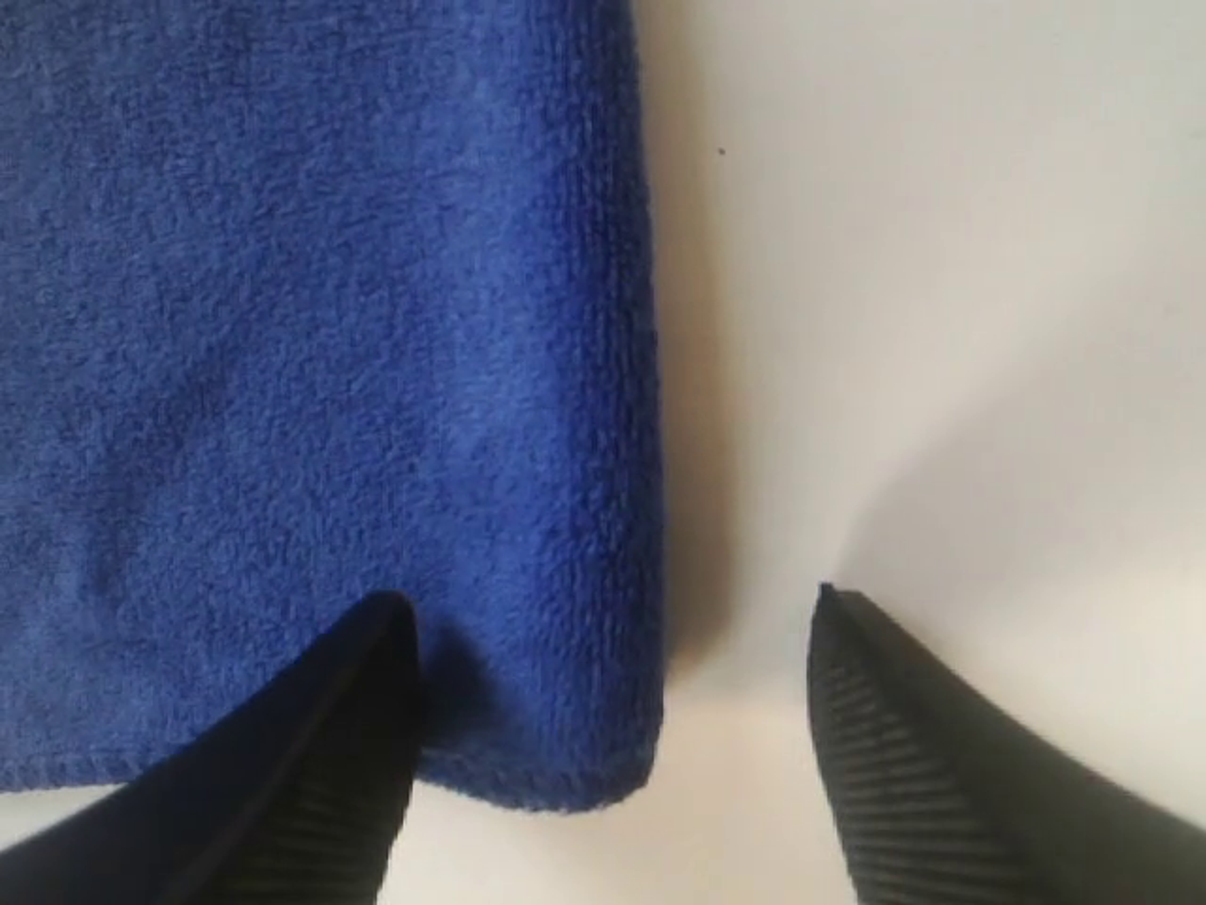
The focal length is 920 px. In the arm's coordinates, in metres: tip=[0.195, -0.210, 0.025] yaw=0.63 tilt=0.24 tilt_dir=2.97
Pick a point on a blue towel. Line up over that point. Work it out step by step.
Blue towel: at (328, 349)
Where the gripper would land: (613, 658)
Offset right in the picture ≈ -0.038 m
Offset up in the picture ≈ 0.039 m
Picture right, in the arm's axes = (cos(yaw), sin(yaw)) = (cos(0.63), sin(0.63)) = (0.808, 0.589)
Picture up, in the arm's axes = (-sin(yaw), cos(yaw)) = (-0.589, 0.808)
Move = offset right × picture right + offset up × picture up = -0.038 × (0.808, 0.589) + 0.039 × (-0.589, 0.808) = (-0.054, 0.009) m
Target = tip + move = (0.195, -0.210) + (-0.054, 0.009) = (0.141, -0.201) m
Distance to move = √((-0.054)² + 0.009²) = 0.055 m
Lined up already (within 0.02 m)? 0.055 ≥ 0.02, so no
